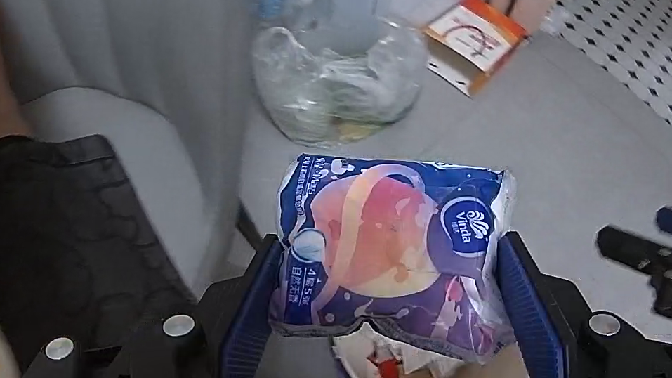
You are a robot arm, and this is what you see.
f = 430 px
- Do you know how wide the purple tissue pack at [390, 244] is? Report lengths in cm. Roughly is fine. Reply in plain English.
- The width of the purple tissue pack at [390, 244] is 5 cm.
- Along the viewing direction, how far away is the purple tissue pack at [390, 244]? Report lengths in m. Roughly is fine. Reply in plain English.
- The range from the camera to the purple tissue pack at [390, 244] is 0.10 m.
